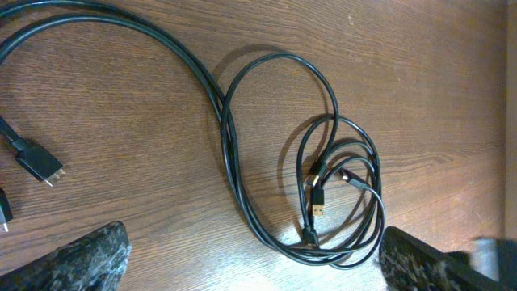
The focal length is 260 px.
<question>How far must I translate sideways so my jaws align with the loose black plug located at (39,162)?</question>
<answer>Looks like 14.4 cm to the left.</answer>
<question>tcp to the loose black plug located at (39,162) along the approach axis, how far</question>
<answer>7.7 cm forward.</answer>
